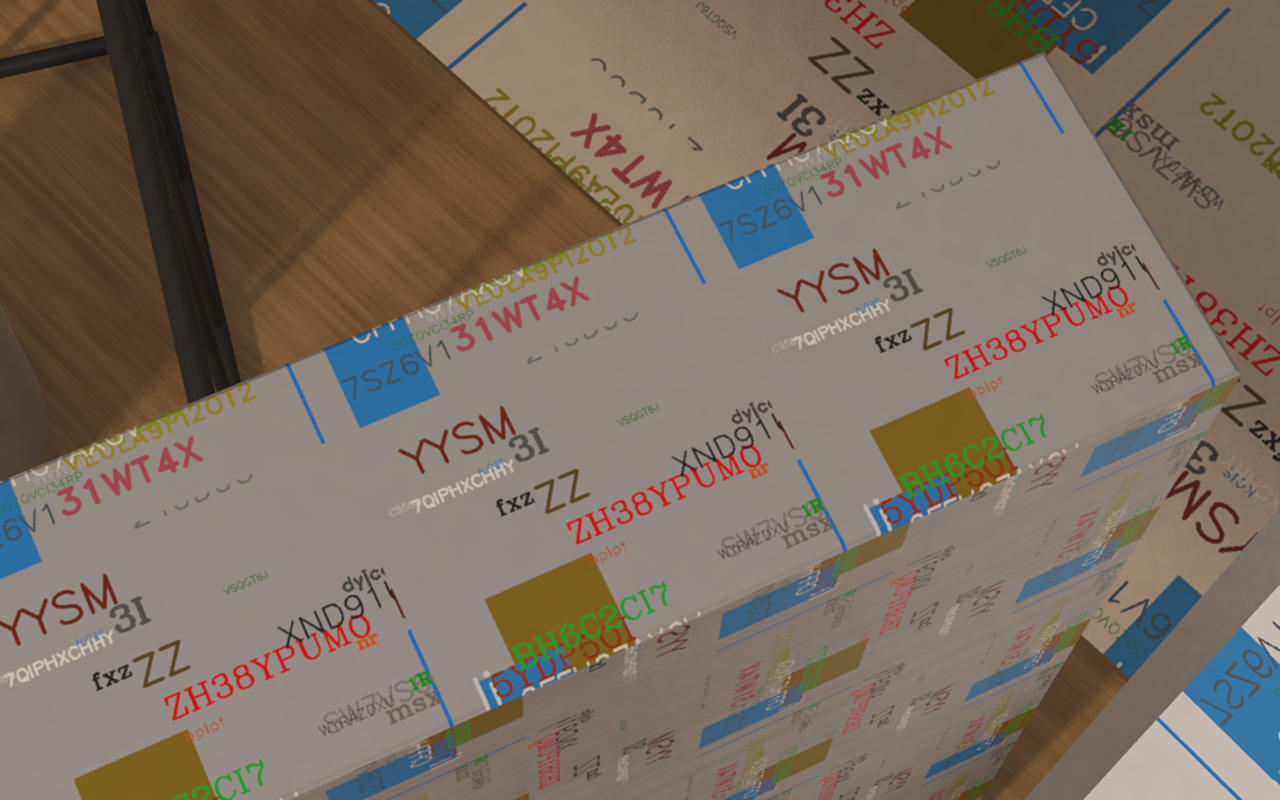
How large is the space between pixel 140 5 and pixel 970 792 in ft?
1.00

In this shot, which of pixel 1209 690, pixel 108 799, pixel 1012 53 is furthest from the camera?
pixel 1012 53

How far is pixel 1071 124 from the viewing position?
0.36 m

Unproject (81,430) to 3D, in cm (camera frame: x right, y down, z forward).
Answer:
(-14.4, 0.8, 64.6)

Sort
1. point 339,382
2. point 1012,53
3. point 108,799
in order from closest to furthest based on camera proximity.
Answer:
point 108,799 → point 339,382 → point 1012,53

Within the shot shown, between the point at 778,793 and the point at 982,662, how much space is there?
0.158 feet

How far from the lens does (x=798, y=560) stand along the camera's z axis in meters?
0.34

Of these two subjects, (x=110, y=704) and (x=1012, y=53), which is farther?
(x=1012, y=53)

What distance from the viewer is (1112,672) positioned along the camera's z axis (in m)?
0.63

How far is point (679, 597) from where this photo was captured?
13.13 inches

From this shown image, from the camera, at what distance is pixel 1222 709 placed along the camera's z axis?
47.5 cm

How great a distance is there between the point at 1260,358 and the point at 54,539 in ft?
4.17

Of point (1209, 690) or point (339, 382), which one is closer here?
point (339, 382)

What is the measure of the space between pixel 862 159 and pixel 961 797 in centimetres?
23.7

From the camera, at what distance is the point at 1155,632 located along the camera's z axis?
145.2cm

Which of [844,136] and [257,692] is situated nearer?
[257,692]

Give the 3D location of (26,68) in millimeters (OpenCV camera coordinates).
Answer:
(-166, -90, 682)

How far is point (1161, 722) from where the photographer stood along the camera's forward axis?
48.8 cm

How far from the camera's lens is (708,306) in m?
0.35

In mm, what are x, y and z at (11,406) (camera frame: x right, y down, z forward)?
(-151, 2, 606)

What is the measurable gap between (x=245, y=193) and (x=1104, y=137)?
0.99 metres

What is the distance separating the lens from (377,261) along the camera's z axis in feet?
2.19

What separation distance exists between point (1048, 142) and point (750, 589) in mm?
81
